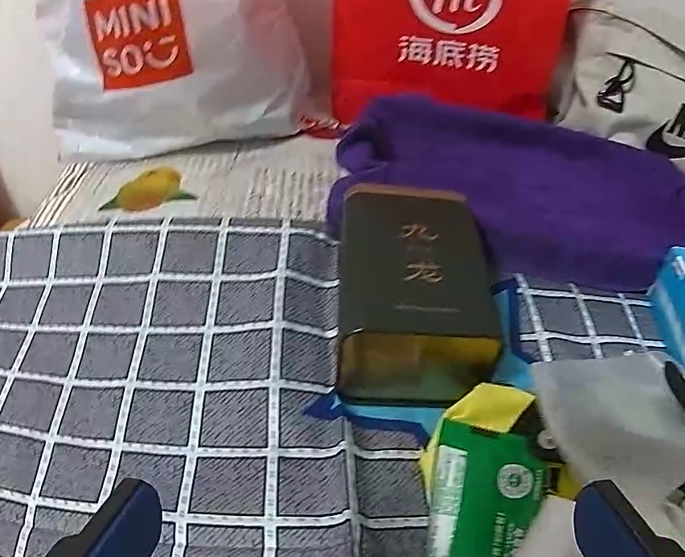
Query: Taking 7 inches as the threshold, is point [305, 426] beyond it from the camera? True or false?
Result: true
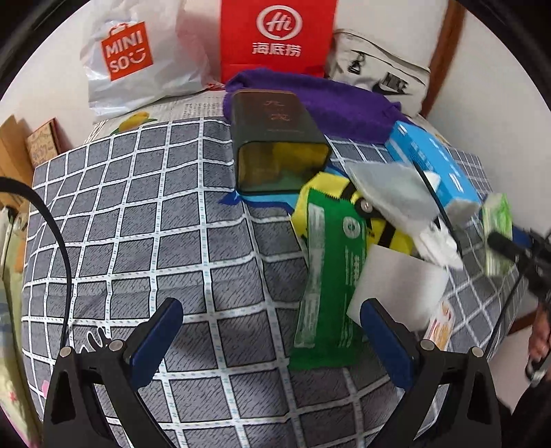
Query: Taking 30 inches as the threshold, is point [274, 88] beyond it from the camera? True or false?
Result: false
